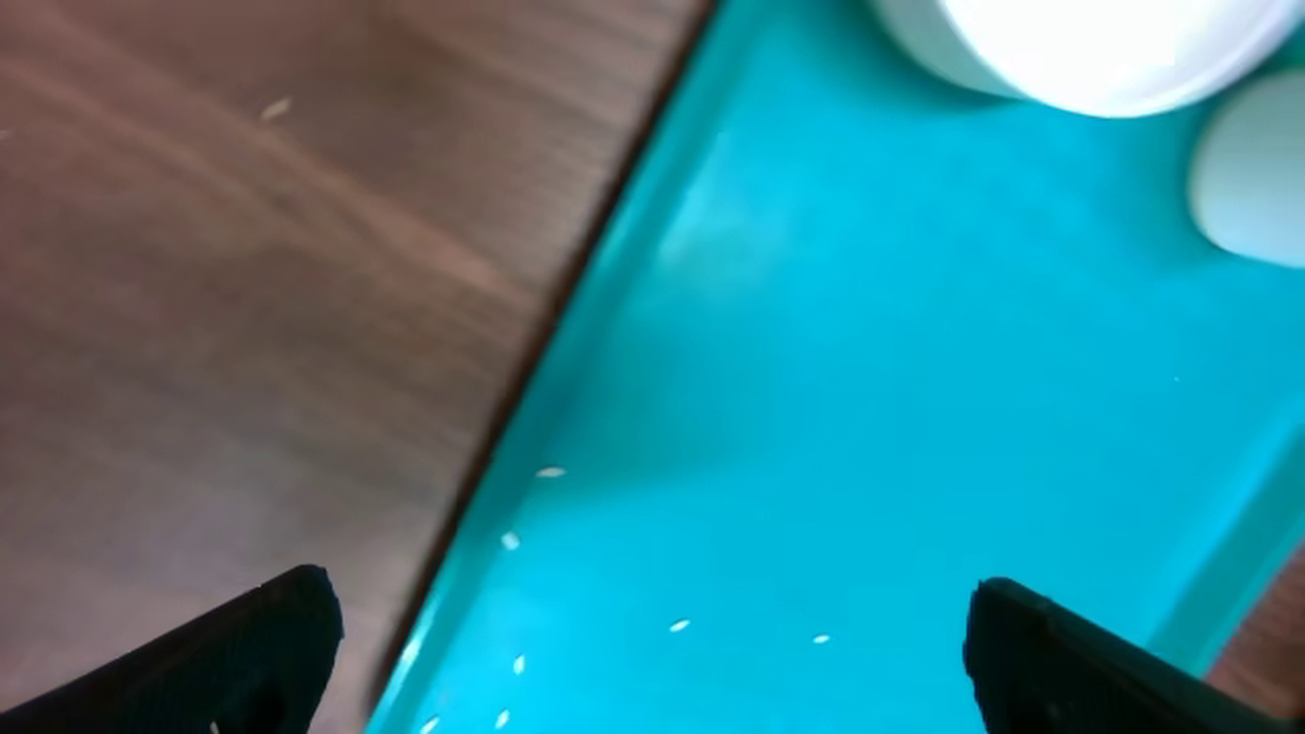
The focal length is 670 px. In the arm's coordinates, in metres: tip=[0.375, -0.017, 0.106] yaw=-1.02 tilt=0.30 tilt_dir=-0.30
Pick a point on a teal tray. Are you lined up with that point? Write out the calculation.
Teal tray: pixel (922, 376)
Spot straight below the gripper: (568, 391)
Offset right in the picture ≈ 0.118 m
Offset up in the picture ≈ -0.001 m
Picture right, in the arm's axes = (cos(yaw), sin(yaw)) = (cos(-1.02), sin(-1.02)) = (0.523, -0.852)
Picture up, in the arm's axes = (-sin(yaw), cos(yaw)) = (0.852, 0.523)
Move = offset right * picture right + offset up * picture up = 0.118 * (0.523, -0.852) + (-0.001) * (0.852, 0.523) = (0.061, -0.101) m
Goal = tip + move = (0.375, -0.017) + (0.061, -0.101) = (0.436, -0.118) m
Distance to move = sqrt(0.061^2 + (-0.101)^2) = 0.118 m
Lined up (within 0.02 m)? 0.118 >= 0.02, so no
